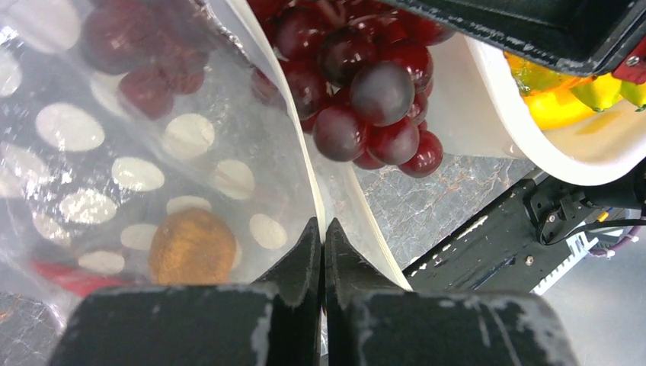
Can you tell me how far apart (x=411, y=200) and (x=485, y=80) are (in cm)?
17.2

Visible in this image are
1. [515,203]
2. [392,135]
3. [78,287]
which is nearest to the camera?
[392,135]

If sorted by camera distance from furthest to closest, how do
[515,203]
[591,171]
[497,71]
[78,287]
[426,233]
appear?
[515,203] → [426,233] → [78,287] → [591,171] → [497,71]

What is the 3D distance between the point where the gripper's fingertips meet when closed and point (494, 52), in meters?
0.13

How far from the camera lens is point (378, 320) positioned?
0.103ft

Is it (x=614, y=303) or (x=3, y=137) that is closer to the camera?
(x=3, y=137)

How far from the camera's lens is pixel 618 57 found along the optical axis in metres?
0.07

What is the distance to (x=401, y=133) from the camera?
122 mm

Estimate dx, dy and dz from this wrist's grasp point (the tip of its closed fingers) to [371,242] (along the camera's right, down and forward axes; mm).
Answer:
(43, 37, 167)

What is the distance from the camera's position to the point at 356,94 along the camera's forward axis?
0.11 metres

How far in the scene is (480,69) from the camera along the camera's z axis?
0.574ft

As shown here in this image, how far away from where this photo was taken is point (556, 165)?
0.635 ft

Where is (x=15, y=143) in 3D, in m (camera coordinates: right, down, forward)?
(-0.226, -0.029, 0.236)

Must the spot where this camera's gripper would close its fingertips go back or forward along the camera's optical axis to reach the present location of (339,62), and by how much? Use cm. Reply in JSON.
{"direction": "back", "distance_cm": 2.8}

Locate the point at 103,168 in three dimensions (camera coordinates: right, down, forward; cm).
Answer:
(-17.7, -1.2, 25.7)

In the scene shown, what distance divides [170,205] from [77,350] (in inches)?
10.59

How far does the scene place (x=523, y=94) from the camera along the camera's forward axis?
20.4cm

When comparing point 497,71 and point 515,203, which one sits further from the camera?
point 515,203

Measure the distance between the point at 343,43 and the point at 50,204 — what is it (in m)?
0.26

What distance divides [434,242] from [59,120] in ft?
1.14

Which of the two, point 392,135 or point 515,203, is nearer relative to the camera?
point 392,135

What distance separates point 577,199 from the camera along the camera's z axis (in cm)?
38.3

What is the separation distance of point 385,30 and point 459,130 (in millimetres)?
159

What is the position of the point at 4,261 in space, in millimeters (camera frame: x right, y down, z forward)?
(-237, 56, 239)

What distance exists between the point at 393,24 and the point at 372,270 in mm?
99

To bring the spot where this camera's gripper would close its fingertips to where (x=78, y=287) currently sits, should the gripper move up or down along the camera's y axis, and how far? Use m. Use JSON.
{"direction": "down", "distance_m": 0.063}

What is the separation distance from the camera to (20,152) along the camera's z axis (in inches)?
9.38
